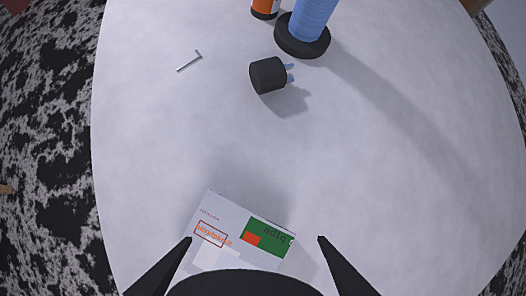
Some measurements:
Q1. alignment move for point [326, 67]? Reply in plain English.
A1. You'd go 10.3 centimetres to the right and 17.4 centimetres up.

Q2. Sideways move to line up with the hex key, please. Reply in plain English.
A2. It comes to 9.3 centimetres to the left.

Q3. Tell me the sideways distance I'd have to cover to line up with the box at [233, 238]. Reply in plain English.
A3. Just about 2.3 centimetres to the left.

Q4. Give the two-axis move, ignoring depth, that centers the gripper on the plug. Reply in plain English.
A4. Translate 1.4 centimetres to the right and 14.6 centimetres up.

